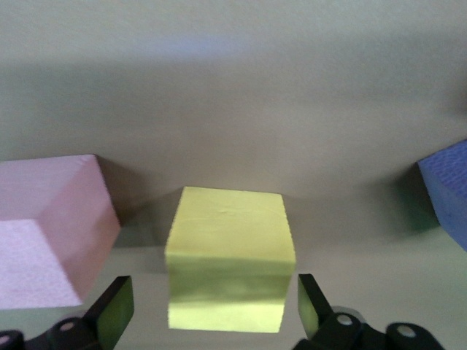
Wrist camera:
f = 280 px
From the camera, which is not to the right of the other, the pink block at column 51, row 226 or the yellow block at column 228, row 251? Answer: The pink block.
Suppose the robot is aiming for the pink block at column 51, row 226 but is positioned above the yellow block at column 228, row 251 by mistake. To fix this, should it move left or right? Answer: Left.
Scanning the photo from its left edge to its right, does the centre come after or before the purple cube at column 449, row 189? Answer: Before.
